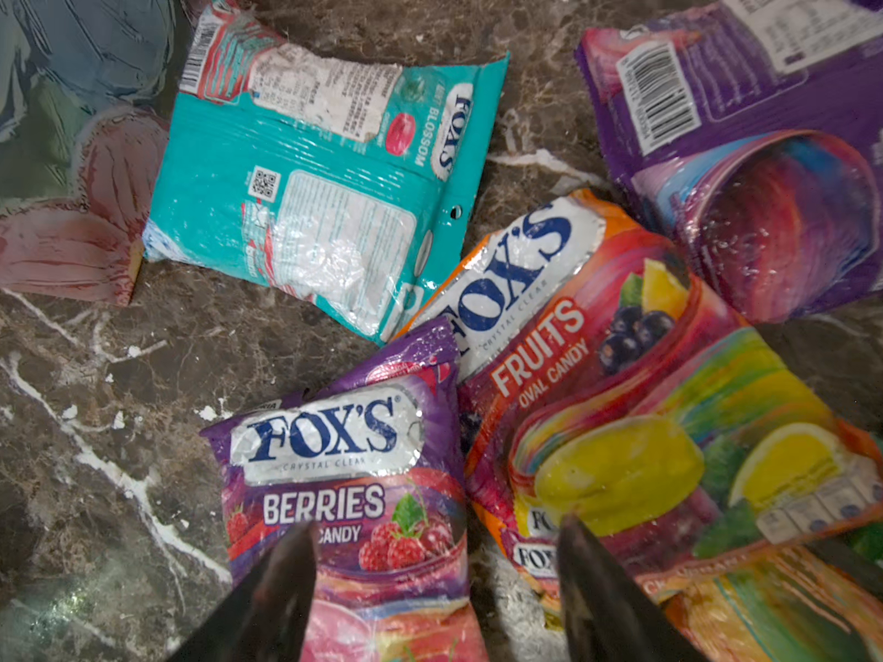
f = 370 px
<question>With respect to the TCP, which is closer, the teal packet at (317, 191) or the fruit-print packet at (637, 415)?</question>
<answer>The fruit-print packet</answer>
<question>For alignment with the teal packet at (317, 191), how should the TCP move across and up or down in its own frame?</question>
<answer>5.3 cm left / 6.6 cm up</answer>
